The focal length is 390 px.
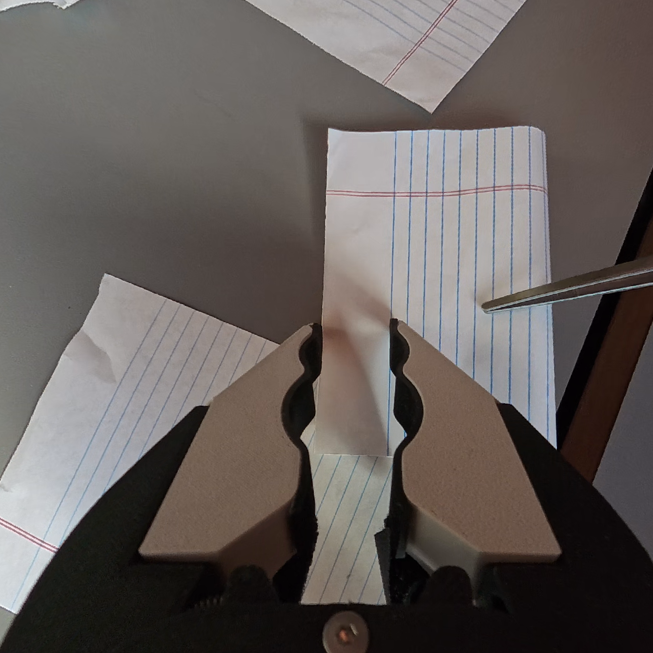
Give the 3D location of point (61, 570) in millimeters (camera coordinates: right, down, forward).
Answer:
(-41, 39, 62)

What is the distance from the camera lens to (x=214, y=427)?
3.51 inches

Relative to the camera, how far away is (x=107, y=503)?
7.3 centimetres

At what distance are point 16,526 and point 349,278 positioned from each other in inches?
6.20

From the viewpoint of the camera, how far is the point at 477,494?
68mm

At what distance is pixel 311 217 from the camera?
0.559ft

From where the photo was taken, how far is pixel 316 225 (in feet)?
0.556

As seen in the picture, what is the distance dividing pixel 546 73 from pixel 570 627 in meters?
0.207

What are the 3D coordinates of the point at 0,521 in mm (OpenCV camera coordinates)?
(-121, 74, 153)

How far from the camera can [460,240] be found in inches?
6.31

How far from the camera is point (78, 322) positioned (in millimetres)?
170

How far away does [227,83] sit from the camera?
0.626ft

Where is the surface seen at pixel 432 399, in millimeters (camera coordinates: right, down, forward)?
(26, 18, 93)

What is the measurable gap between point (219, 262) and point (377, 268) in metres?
0.065

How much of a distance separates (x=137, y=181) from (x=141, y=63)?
0.058 meters

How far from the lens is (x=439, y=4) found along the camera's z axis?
0.622ft
